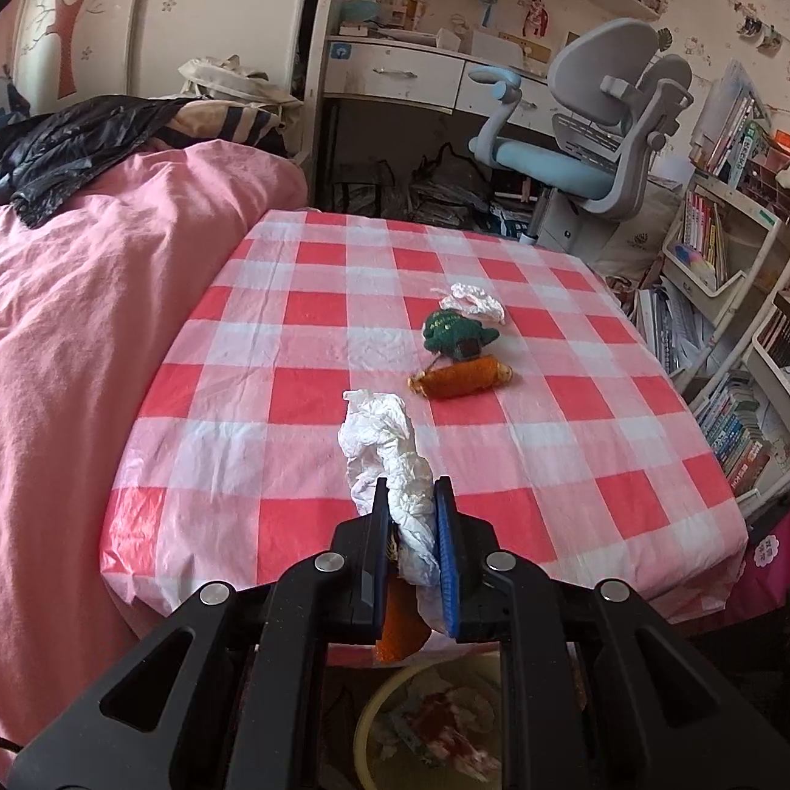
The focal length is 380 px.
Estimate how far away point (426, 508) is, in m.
0.10
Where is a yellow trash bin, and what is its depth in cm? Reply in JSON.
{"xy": [370, 713], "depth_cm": 23.7}
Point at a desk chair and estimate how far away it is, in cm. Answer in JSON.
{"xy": [581, 140], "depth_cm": 62.3}
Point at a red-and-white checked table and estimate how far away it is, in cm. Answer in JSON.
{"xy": [301, 341], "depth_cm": 29.0}
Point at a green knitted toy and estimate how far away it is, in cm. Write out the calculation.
Pixel: (456, 332)
Edges: (423, 322), (482, 349)
Apparent size = sqrt((482 - 423)^2 + (349 - 322)^2) = 65 px
Actual size: about 5.4 cm
Distance from the camera = focal length * actual size / apparent size = 380 * 5.4 / 65 = 31.6 cm
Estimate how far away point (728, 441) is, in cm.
65.2
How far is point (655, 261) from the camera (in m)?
0.86
